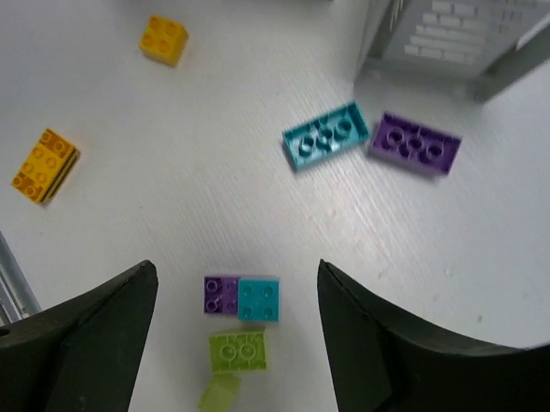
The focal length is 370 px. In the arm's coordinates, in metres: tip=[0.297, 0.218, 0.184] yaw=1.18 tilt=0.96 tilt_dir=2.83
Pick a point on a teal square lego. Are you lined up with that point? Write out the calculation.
Teal square lego: at (256, 293)
Where the gripper would land if lowered vertically: (266, 262)
Offset right in the image ≈ -0.004 m
Offset up in the image ≈ -0.023 m
Image right, in the arm's axes = (cos(yaw), sin(yaw)) = (cos(1.18), sin(1.18)) = (0.381, 0.925)
Image up, in the arm's axes = (-sin(yaw), cos(yaw)) = (-0.925, 0.381)
Move = offset right × image right + offset up × image up = -0.004 × (0.381, 0.925) + (-0.023) × (-0.925, 0.381) = (0.020, -0.012) m
Goal = tip + move = (0.297, 0.218) + (0.020, -0.012) = (0.317, 0.206) m
Distance to move = √(0.020² + (-0.012)²) = 0.023 m
Lined up (within 0.02 m)? 0.023 ≥ 0.02, so no
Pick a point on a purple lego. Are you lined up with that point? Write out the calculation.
Purple lego: at (404, 142)
Where the gripper would land if lowered vertically: (266, 262)
Offset right in the image ≈ 0.112 m
Offset up in the image ≈ 0.097 m
Image right, in the arm's axes = (cos(yaw), sin(yaw)) = (cos(1.18), sin(1.18)) = (0.381, 0.925)
Image up, in the arm's axes = (-sin(yaw), cos(yaw)) = (-0.925, 0.381)
Move = offset right × image right + offset up × image up = 0.112 × (0.381, 0.925) + 0.097 × (-0.925, 0.381) = (-0.047, 0.141) m
Goal = tip + move = (0.297, 0.218) + (-0.047, 0.141) = (0.250, 0.359) m
Distance to move = √((-0.047)² + 0.141²) = 0.149 m
Lined up (within 0.02 m)? 0.149 ≥ 0.02, so no
